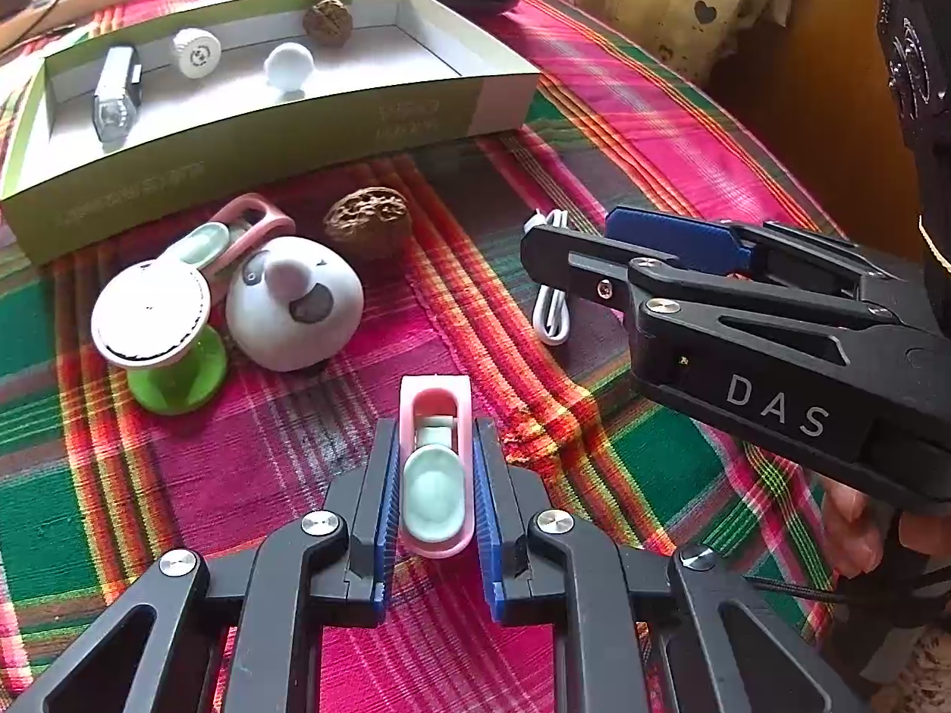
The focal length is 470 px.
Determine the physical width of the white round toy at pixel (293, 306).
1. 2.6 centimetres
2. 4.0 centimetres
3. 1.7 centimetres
2
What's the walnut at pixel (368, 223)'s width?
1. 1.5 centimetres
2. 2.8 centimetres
2
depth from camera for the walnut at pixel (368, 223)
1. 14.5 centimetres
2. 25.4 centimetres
1
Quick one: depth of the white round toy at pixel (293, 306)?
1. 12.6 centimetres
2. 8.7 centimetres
1
